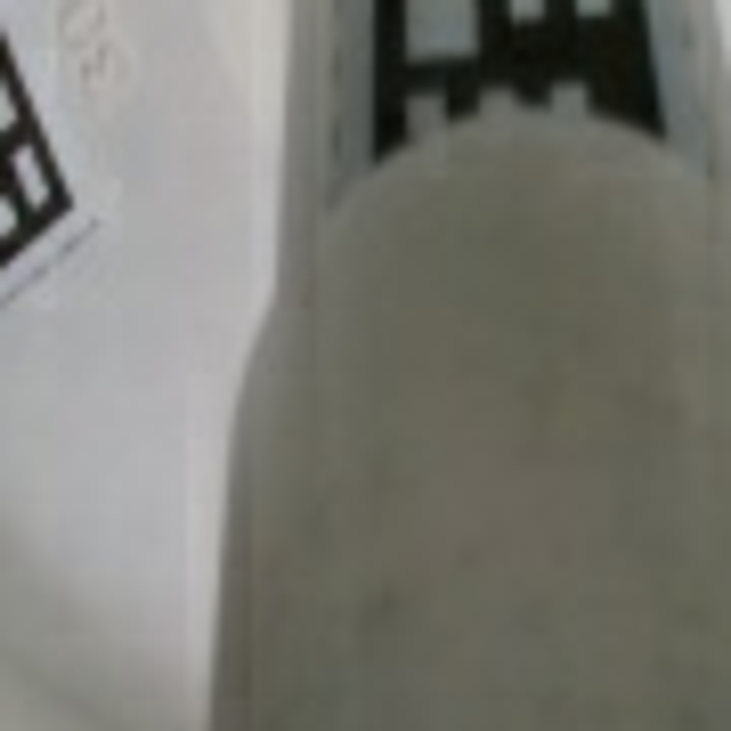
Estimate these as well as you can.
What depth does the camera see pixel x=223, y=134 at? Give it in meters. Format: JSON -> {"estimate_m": 0.18}
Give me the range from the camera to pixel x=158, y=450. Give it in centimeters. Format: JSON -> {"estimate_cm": 19}
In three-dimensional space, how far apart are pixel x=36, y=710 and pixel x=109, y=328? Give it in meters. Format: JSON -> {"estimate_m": 0.04}
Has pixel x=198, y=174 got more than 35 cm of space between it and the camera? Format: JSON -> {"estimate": false}
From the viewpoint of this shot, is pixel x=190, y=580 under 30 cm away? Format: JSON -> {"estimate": true}
